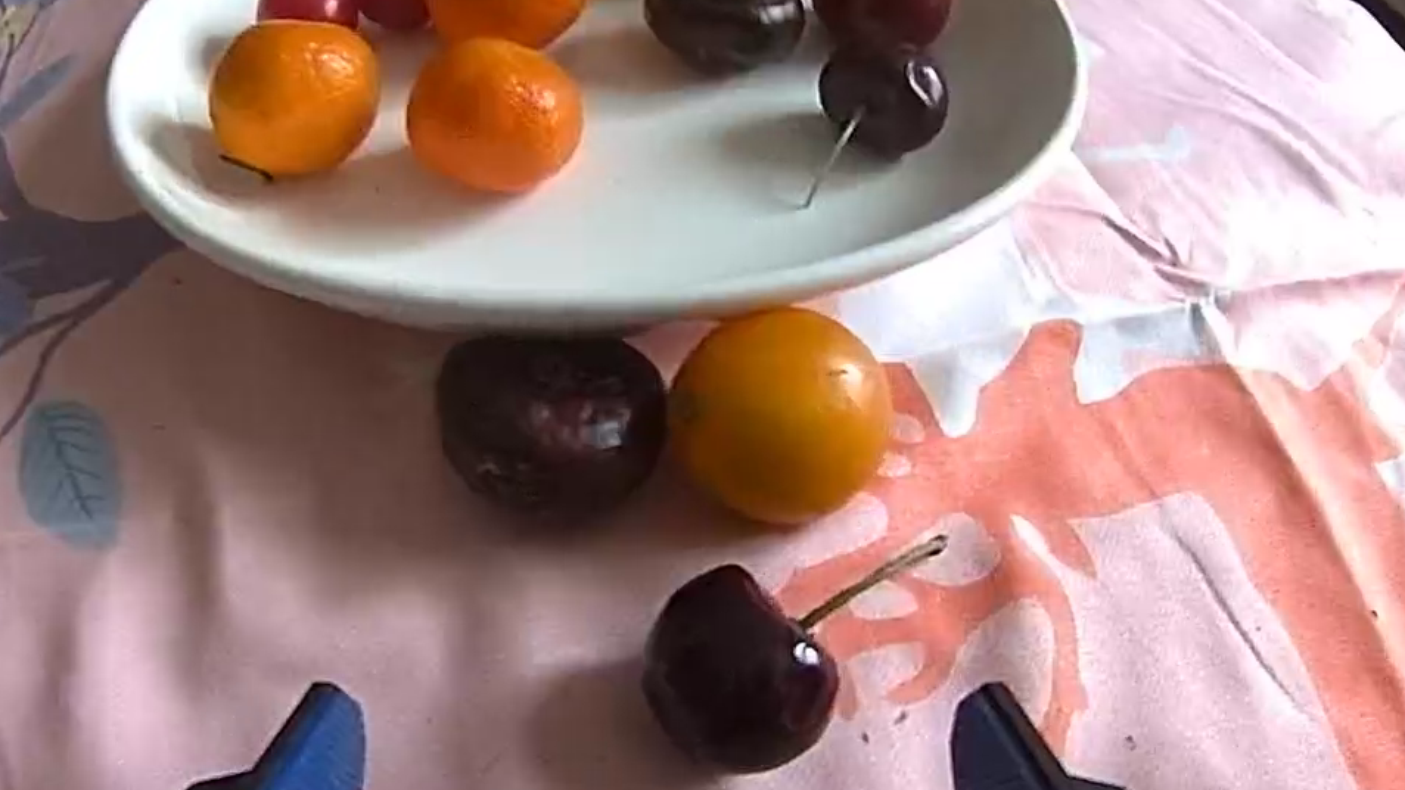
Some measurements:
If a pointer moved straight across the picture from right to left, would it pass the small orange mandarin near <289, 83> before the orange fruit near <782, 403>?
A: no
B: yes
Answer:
A
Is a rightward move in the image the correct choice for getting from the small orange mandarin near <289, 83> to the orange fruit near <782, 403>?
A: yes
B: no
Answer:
A
